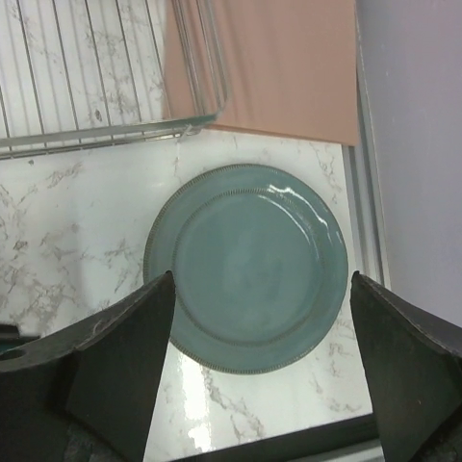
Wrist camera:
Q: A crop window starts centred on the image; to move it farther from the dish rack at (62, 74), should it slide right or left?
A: right
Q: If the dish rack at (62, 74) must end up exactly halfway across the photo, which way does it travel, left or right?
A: right
